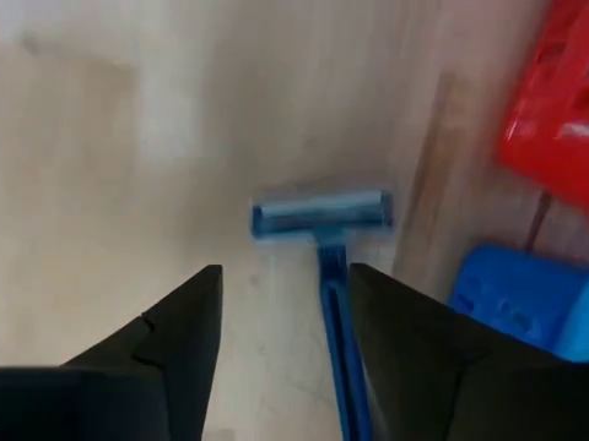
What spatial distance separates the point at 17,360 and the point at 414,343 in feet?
0.433

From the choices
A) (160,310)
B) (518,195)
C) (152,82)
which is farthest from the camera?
(518,195)

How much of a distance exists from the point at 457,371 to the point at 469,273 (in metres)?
0.077

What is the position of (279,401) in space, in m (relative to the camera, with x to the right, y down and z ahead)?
(-0.006, 0.066, 0.147)

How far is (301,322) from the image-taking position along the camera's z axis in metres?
0.141

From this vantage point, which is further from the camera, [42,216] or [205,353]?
[42,216]

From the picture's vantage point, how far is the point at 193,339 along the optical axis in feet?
0.236

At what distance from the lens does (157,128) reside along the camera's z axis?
11.9 centimetres

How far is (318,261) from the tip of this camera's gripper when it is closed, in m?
0.028

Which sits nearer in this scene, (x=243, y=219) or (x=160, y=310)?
(x=160, y=310)

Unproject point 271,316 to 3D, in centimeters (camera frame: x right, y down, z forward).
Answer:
(-0.8, 3.3, 13.8)

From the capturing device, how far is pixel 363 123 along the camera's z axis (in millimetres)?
127

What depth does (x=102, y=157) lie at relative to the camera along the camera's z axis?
11.8 cm

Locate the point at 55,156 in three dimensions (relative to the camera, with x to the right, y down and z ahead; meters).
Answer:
(-0.073, -0.020, 0.116)

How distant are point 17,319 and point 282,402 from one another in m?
0.097

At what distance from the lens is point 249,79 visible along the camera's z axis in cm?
11.9

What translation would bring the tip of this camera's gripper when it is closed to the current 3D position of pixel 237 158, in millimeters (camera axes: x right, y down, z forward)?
(-18, -38, 14)

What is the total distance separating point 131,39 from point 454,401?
0.118m

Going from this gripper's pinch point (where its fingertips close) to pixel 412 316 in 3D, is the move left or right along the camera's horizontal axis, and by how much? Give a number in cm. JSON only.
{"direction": "right", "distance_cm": 2.2}

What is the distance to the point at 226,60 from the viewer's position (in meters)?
0.117

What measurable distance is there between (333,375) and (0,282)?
11.8 centimetres

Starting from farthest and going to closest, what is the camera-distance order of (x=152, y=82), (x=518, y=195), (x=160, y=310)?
(x=518, y=195) > (x=152, y=82) > (x=160, y=310)

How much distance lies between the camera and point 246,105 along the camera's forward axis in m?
0.121

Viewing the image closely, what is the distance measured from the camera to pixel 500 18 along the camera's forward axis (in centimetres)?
12.4

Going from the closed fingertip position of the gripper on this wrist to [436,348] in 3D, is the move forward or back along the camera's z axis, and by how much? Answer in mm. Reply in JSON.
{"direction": "back", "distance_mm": 42}

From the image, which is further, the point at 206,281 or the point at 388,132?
the point at 388,132

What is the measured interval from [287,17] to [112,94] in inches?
2.22
